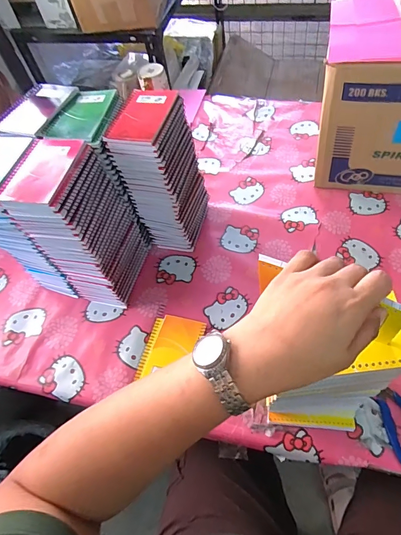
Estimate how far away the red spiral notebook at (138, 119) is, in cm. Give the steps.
Edges: (104, 137), (176, 91)
Real size ≈ 14.1 cm
Apparent size = √((176 - 104)² + (137 - 91)²) = 85 px
Focal length ≈ 350 px
Distance = focal length · real size / apparent size = 350 · 14.1 / 85 = 58.1 cm
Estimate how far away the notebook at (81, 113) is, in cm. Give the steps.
Edges: (40, 134), (121, 99)
Real size ≈ 15.0 cm
Apparent size = √((121 - 40)² + (134 - 99)²) = 88 px
Distance = focal length · real size / apparent size = 350 · 15.0 / 88 = 59.7 cm
